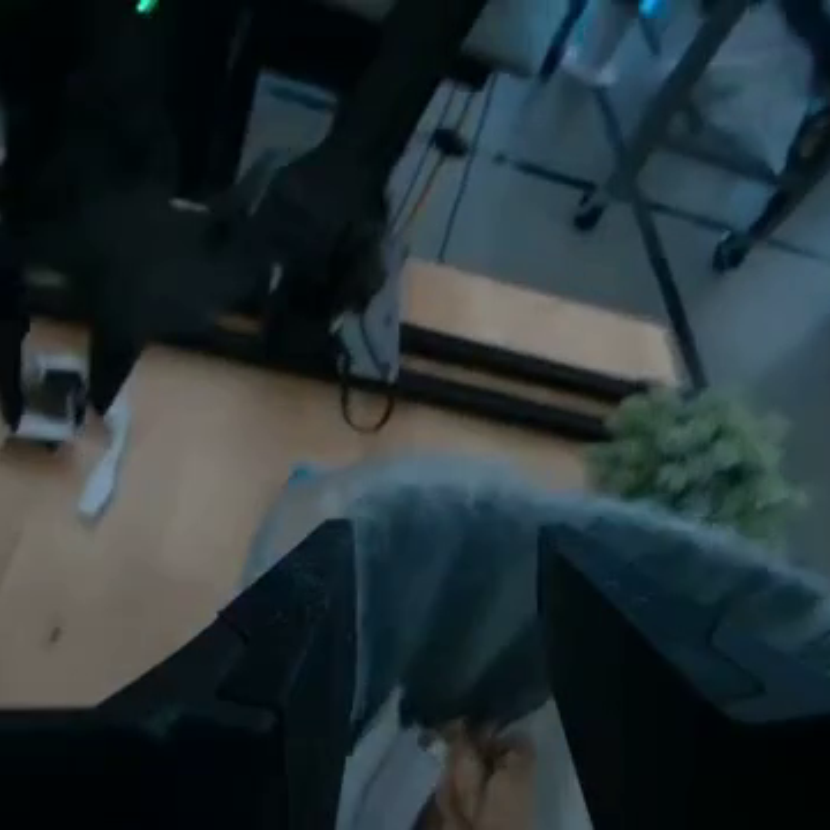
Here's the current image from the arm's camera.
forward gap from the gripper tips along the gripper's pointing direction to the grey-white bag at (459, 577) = 101 mm.
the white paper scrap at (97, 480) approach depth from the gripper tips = 356 mm.
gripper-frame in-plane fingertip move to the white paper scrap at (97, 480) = Left by 210 mm, down by 164 mm.
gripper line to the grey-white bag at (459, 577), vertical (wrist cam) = Down by 74 mm.
